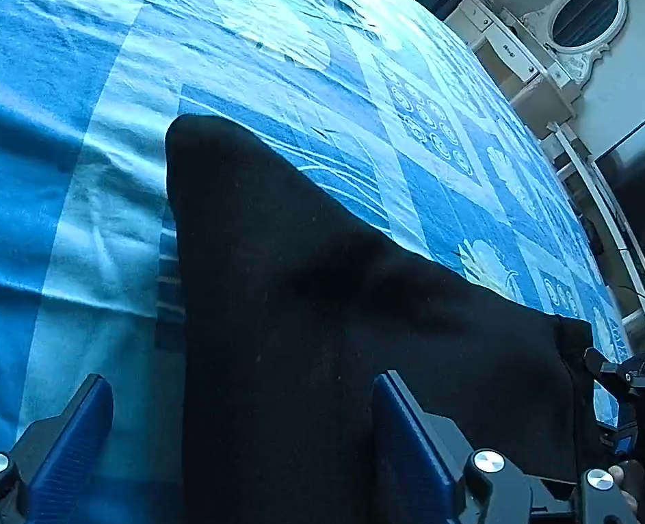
Measured from the camera, the farther of the spot at pixel (x=145, y=451) and the spot at pixel (x=362, y=386) is the spot at pixel (x=362, y=386).
The distance from the camera to the spot at pixel (x=78, y=144) comes out to 0.156 meters.
The scene depth at the spot at pixel (x=556, y=48) is 2.341 meters.
Along the camera's viewing axis, the spot at pixel (x=183, y=10) is 0.274 meters out.
The distance separating the spot at pixel (x=156, y=423) and the spot at pixel (x=145, y=451) is roughly 0.011 meters.
The straight-line distance between the spot at pixel (x=362, y=386) and the spot at pixel (x=556, y=48) is 3.142 meters.
